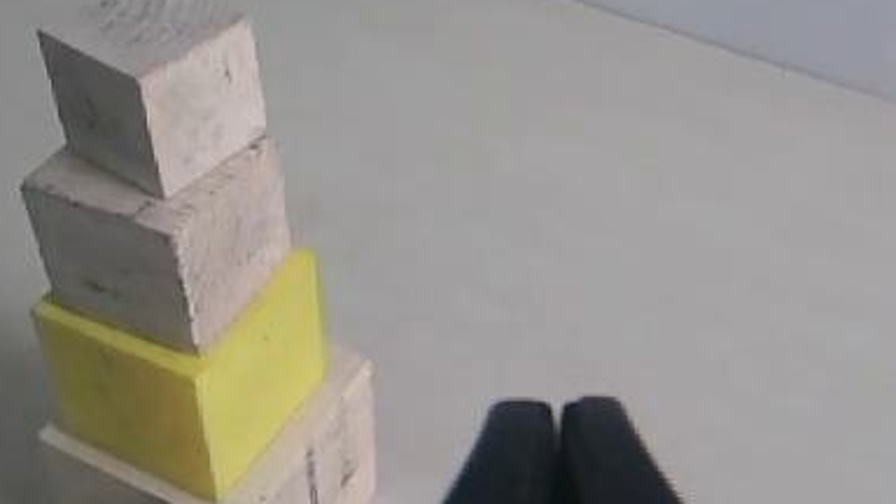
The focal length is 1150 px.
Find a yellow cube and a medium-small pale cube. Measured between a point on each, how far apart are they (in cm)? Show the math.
Yellow cube: at (190, 418), depth ≈ 33.8 cm
Medium-small pale cube: at (155, 75), depth ≈ 28.7 cm
Gap in the image plane ≈ 9.7 cm
Depth gap = 33.8 - 28.7 = 5.1 cm
Straight-line distance = √(gap in the image plane² + depth gap²) = √(9.7² + 5.1²) = 11.0 cm
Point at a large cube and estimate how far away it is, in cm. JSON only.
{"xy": [164, 269], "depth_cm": 31.0}
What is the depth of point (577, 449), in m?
0.103
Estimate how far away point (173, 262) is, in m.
0.307
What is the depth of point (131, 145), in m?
0.302
